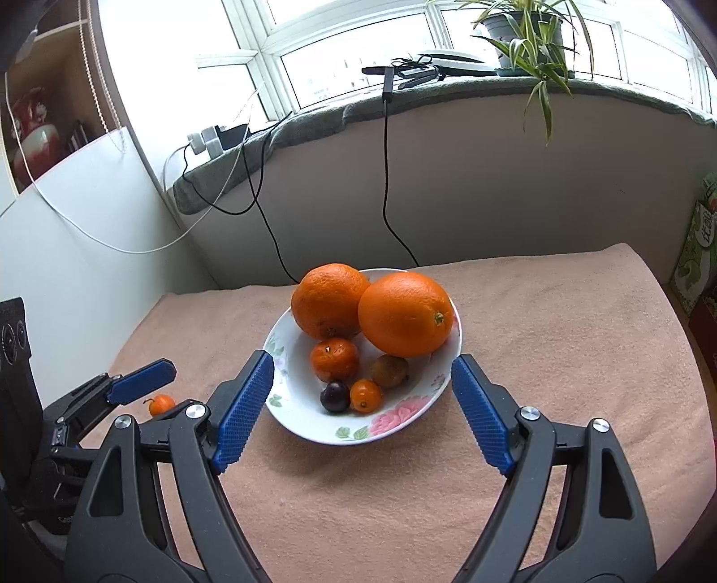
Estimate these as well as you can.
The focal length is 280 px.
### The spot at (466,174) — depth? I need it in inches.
14 in

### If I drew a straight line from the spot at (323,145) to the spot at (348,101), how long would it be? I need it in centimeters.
8 cm

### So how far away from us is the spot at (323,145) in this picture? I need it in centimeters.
37 cm

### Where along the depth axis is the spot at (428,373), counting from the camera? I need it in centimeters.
19 cm

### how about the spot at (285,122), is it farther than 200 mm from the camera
yes

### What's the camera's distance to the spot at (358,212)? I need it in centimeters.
43 cm

